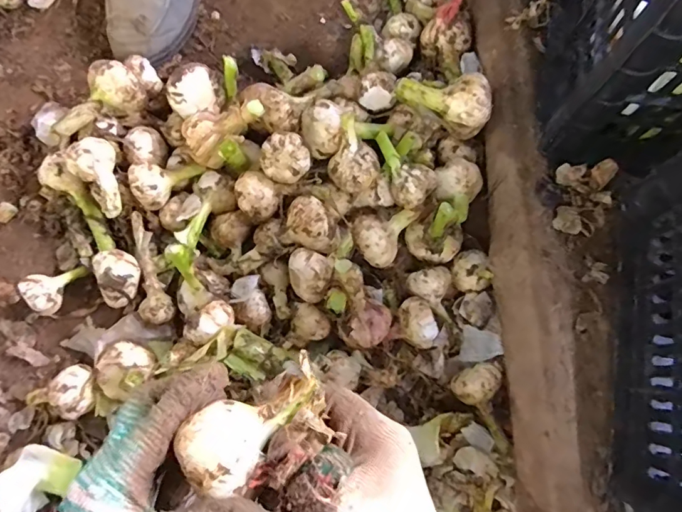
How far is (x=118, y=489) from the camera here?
8.61 inches

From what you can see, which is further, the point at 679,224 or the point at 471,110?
the point at 471,110

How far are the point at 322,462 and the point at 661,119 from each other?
1.308 ft

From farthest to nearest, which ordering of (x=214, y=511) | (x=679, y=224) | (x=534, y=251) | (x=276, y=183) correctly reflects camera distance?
1. (x=276, y=183)
2. (x=534, y=251)
3. (x=679, y=224)
4. (x=214, y=511)

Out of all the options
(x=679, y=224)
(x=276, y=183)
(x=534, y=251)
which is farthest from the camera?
(x=276, y=183)

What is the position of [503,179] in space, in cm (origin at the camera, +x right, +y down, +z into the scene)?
(16.6, -7.8, 45.7)

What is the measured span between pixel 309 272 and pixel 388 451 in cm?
21.3

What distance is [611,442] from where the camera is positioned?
37.8cm

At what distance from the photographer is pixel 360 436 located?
25.0cm

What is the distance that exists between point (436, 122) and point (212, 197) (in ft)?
0.845

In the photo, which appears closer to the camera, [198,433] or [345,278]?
[198,433]

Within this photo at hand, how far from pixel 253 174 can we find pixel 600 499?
0.435 metres

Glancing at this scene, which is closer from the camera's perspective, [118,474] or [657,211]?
[118,474]

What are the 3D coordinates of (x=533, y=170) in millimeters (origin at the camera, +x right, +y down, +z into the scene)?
(188, -83, 437)

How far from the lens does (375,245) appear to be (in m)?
0.468

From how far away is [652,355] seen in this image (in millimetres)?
368

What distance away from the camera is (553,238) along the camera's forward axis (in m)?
0.427

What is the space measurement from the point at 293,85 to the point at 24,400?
440mm

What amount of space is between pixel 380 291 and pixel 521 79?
0.265 metres

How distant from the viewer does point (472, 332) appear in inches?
18.60

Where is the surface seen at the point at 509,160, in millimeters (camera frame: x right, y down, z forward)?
(172, -97, 455)

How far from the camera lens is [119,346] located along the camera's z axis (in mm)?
450

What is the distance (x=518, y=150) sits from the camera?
1.471ft
